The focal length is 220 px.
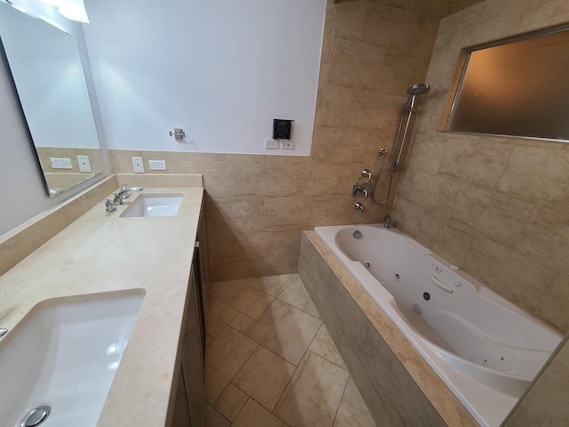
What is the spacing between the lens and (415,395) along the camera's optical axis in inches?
36.7

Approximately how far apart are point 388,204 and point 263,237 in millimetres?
1336

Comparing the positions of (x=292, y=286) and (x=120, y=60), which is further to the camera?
(x=292, y=286)

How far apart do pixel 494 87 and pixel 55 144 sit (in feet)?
8.73

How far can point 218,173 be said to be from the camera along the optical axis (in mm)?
1847

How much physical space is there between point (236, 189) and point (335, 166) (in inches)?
36.0

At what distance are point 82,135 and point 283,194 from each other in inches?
55.5

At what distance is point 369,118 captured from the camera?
1.94m

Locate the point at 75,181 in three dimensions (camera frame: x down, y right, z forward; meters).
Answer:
(-0.18, -1.16, 1.25)

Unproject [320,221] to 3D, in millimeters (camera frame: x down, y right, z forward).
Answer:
(83, 356, 2223)

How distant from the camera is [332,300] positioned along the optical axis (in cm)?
165

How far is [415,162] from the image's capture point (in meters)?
2.07

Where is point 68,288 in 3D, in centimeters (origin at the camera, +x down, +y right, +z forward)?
(24, -70, 73)

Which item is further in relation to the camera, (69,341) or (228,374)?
(228,374)

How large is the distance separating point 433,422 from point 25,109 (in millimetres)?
2057

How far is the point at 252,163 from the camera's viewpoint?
1.88 m

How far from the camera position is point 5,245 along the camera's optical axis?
80 cm

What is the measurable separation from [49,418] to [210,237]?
61.4 inches

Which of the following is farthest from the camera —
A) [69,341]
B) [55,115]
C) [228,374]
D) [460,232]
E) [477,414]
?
[460,232]

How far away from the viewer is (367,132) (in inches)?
78.2

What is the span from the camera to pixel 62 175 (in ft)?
3.76

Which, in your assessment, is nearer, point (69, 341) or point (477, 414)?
point (69, 341)

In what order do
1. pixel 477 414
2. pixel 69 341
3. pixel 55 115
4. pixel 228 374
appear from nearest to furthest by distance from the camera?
pixel 69 341, pixel 477 414, pixel 55 115, pixel 228 374
